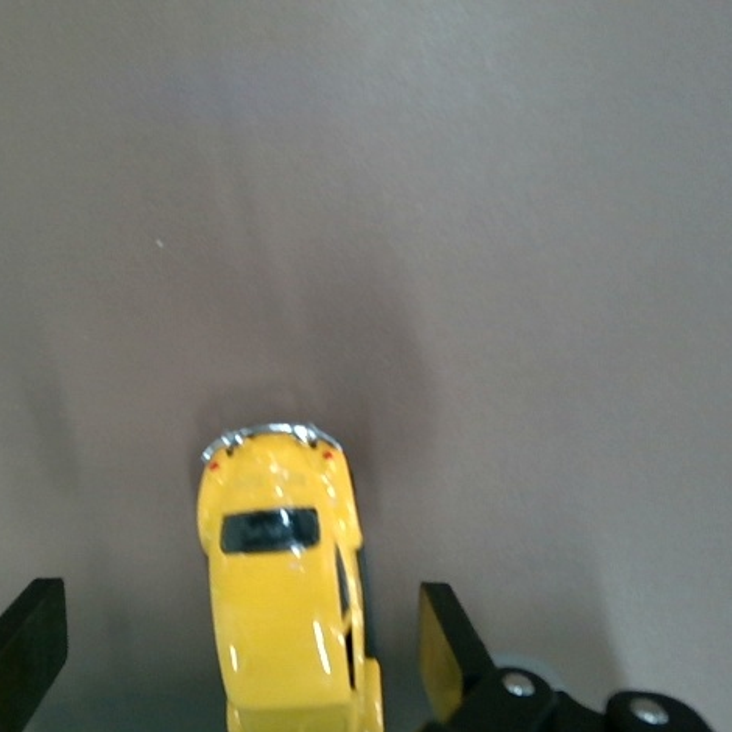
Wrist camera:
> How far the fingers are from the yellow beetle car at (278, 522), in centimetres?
I estimate 2.2 cm.
